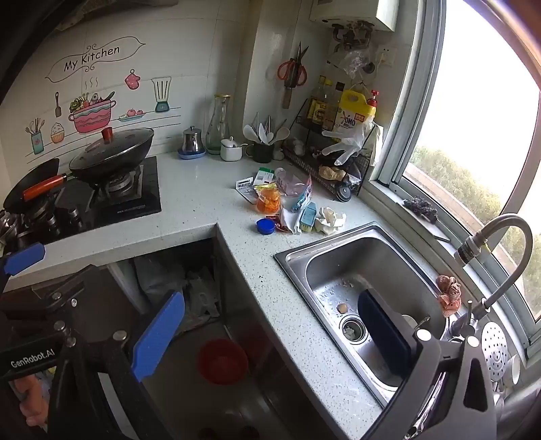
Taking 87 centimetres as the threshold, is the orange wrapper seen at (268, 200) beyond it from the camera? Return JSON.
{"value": false}

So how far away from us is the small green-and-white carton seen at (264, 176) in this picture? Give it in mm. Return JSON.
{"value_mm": 667}

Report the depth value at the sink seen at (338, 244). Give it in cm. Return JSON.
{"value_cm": 51.0}

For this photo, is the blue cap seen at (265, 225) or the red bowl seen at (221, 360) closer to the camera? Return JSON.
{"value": "blue cap"}

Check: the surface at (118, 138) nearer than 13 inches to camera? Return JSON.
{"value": false}

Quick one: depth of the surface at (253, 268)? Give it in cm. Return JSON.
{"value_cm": 40.6}

